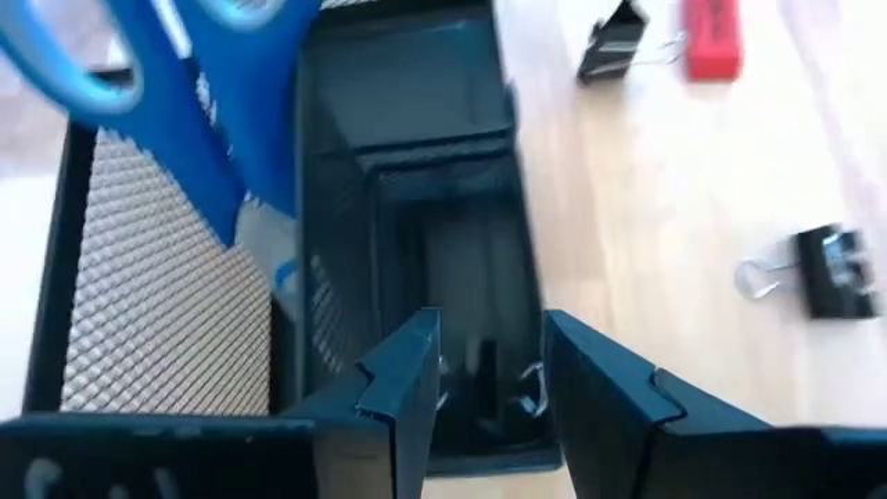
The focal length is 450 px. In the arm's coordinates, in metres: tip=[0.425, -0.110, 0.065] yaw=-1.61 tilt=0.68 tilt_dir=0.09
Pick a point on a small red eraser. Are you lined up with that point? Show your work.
Small red eraser: pixel (713, 54)
Going straight down, the gripper lands at: (491, 359)
Offset right in the picture ≈ 0.098 m
Offset up in the picture ≈ 0.125 m
Picture right, in the arm's axes = (cos(yaw), sin(yaw)) = (cos(-1.61), sin(-1.61)) = (-0.039, -0.999)
Picture up, in the arm's axes = (-sin(yaw), cos(yaw)) = (0.999, -0.039)
Move = offset right × picture right + offset up × picture up = 0.098 × (-0.039, -0.999) + 0.125 × (0.999, -0.039) = (0.121, -0.103) m
New position = tip + move = (0.425, -0.110) + (0.121, -0.103) = (0.546, -0.213) m
Distance to move = √(0.121² + (-0.103)²) = 0.159 m
Lined up (within 0.02 m)? 0.159 ≥ 0.02, so no
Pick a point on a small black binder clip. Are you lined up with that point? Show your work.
Small black binder clip: pixel (614, 39)
Going straight down, the gripper lands at: (491, 359)
Offset right in the picture ≈ 0.052 m
Offset up in the picture ≈ 0.120 m
Picture right, in the arm's axes = (cos(yaw), sin(yaw)) = (cos(-1.61), sin(-1.61)) = (-0.039, -0.999)
Picture up, in the arm's axes = (-sin(yaw), cos(yaw)) = (0.999, -0.039)
Move = offset right × picture right + offset up × picture up = 0.052 × (-0.039, -0.999) + 0.120 × (0.999, -0.039) = (0.118, -0.057) m
New position = tip + move = (0.425, -0.110) + (0.118, -0.057) = (0.543, -0.167) m
Distance to move = √(0.118² + (-0.057)²) = 0.131 m
Lined up (within 0.02 m)? 0.131 ≥ 0.02, so no
